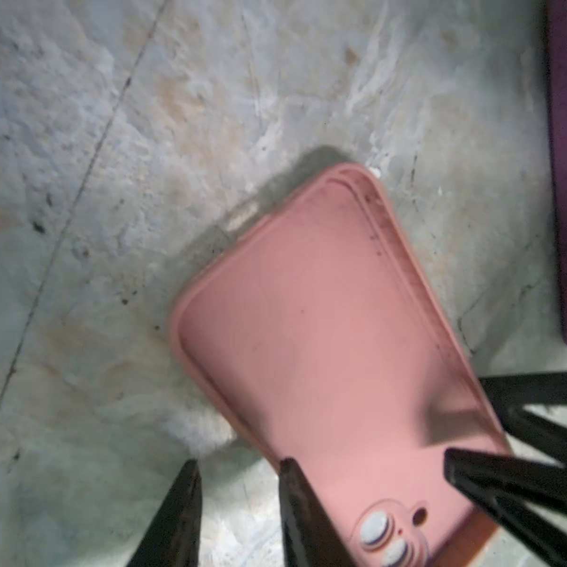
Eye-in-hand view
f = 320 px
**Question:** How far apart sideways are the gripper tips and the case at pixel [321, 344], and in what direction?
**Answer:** right 2.8 centimeters

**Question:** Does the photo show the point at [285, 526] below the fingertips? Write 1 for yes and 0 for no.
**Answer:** 1

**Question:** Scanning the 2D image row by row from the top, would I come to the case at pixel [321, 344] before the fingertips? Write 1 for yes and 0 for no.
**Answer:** 1

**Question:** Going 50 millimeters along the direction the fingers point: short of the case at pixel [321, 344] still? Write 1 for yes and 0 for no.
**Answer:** 0

